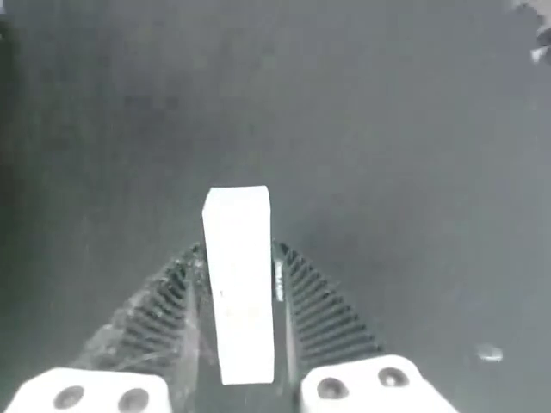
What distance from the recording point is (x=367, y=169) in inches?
10.47

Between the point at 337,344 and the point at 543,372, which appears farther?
the point at 543,372

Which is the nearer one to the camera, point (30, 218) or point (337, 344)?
point (337, 344)

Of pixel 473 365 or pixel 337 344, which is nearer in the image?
pixel 337 344

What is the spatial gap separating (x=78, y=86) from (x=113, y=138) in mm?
32

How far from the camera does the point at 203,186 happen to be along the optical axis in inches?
9.09

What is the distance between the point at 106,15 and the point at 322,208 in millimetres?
168

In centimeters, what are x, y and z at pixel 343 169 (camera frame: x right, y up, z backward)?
(4.9, 2.2, -26.0)

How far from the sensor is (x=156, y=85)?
22.2 cm

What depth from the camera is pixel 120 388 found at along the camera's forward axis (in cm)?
7.5

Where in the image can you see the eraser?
(239, 293)

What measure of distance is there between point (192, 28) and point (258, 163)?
87mm

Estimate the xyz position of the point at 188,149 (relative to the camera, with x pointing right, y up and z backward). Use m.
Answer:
(-0.047, 0.031, -0.227)

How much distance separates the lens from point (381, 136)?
26.9cm

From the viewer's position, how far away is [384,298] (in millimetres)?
272

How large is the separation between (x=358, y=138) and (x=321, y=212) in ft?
0.186

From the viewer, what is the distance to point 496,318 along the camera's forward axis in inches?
12.05

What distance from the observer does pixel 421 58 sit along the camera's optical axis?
0.278 meters
